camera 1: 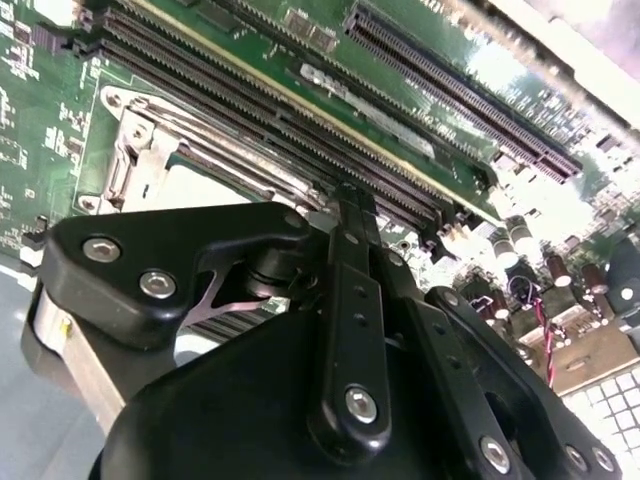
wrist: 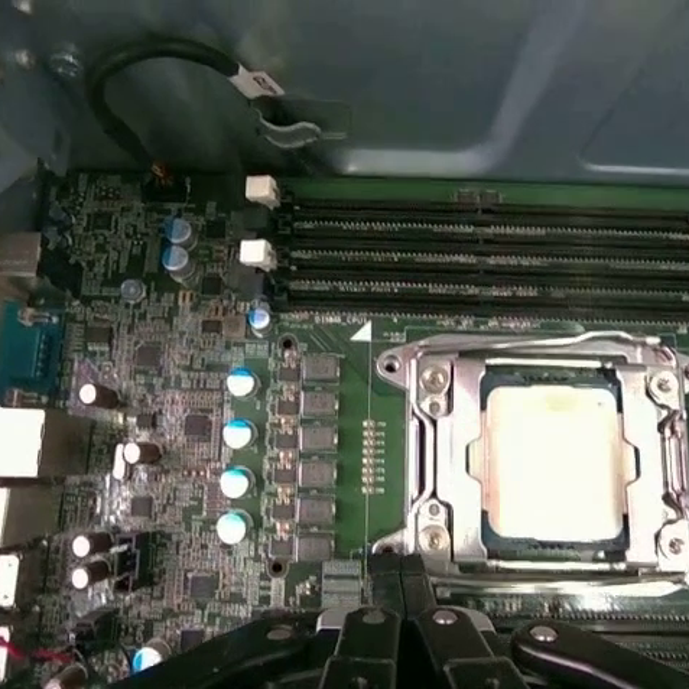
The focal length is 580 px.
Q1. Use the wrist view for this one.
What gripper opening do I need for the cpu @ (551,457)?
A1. about 43mm

